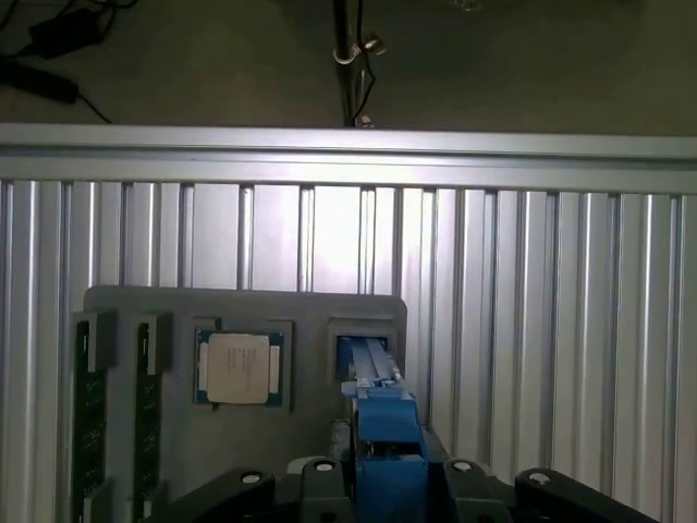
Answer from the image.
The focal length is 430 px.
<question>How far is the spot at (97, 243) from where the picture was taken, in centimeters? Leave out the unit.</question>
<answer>27.9</answer>
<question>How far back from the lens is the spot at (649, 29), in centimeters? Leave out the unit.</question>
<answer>109.3</answer>
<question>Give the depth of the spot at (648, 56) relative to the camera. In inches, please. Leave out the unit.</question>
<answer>42.9</answer>
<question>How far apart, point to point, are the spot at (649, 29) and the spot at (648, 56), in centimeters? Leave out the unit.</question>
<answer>6.9</answer>
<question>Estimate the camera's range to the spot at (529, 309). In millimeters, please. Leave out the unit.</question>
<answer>277</answer>
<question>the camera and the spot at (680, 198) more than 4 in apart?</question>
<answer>yes</answer>
